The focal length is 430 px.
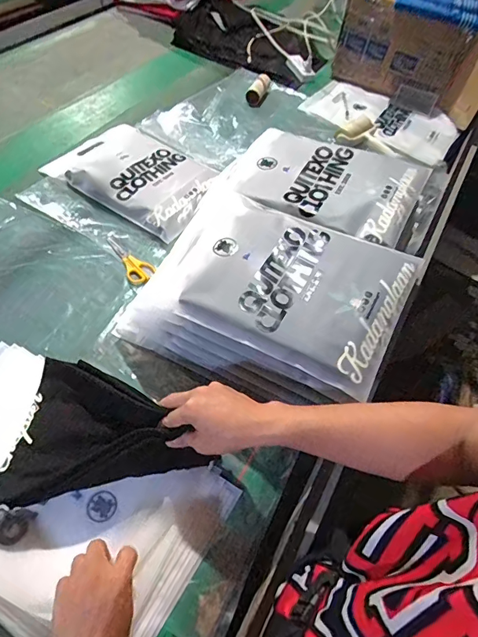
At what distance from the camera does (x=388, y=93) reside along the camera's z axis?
1263 millimetres

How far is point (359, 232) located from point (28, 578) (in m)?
0.627

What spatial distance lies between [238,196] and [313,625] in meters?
0.582

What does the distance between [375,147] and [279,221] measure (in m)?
0.578

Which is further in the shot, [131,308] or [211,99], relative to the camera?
[211,99]

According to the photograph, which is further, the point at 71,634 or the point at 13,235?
the point at 13,235

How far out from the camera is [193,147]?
3.313ft

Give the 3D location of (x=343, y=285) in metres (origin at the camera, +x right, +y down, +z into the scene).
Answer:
(0.143, -0.045, 0.588)

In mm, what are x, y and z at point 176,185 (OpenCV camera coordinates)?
(-127, -273, 879)

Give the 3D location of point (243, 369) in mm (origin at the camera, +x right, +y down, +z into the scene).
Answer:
(6, 72, 601)

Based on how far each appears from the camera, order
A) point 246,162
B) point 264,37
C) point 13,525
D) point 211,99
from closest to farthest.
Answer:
point 13,525 < point 246,162 < point 211,99 < point 264,37

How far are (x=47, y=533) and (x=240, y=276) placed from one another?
40.6 cm

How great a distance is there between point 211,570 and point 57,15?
5.432 feet

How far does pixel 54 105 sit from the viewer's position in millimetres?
1075

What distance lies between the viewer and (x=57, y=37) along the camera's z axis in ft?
4.383

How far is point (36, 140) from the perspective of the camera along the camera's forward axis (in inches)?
38.70

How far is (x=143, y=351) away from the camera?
68.5 centimetres

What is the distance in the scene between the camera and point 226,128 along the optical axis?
106.7cm

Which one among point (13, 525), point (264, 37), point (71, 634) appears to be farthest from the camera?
point (264, 37)

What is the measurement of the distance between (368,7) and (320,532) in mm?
1234

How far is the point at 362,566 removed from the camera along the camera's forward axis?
1.276 ft

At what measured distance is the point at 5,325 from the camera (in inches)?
27.07
